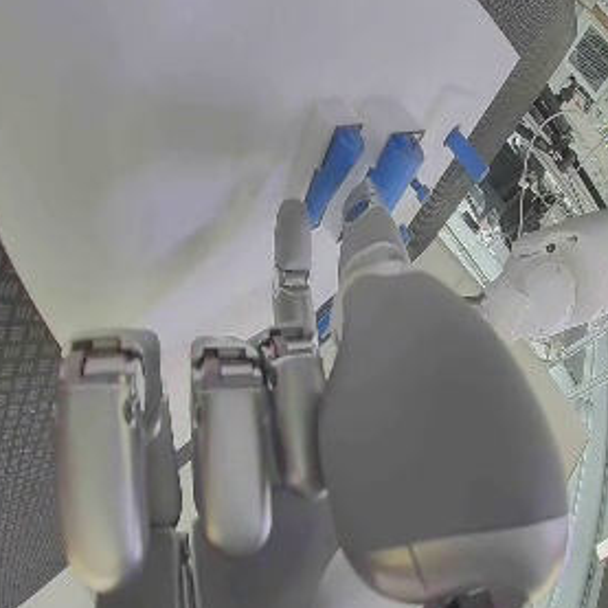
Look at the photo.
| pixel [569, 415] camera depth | 95 cm. |
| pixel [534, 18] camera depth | 17 cm. |
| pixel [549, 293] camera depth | 26 cm. |
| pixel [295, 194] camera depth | 14 cm. |
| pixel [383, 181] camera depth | 14 cm. |
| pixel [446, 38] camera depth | 13 cm. |
